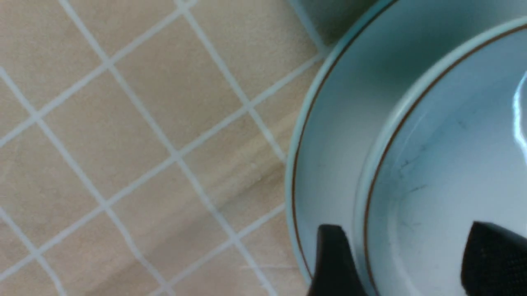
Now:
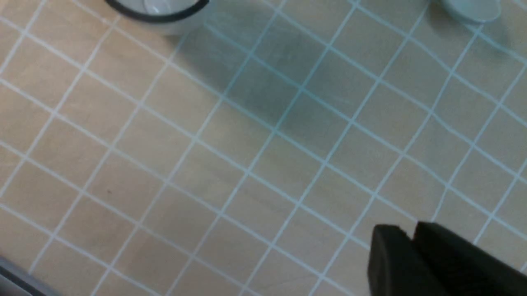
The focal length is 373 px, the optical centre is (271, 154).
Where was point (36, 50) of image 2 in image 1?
out of view
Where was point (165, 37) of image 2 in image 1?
out of view
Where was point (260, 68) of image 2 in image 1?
out of view
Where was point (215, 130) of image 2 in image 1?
out of view
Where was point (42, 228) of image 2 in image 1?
out of view
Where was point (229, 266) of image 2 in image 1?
out of view
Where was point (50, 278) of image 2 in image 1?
out of view
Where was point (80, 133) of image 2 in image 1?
out of view
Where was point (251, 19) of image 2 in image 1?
out of view
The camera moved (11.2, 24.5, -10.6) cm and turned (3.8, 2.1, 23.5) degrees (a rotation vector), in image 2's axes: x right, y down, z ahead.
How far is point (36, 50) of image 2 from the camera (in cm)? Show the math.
Same point in image 1: out of view, so can't triangulate
Depth ≈ 27.5 cm
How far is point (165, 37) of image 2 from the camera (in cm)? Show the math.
Same point in image 1: out of view, so can't triangulate
Depth ≈ 28.4 cm
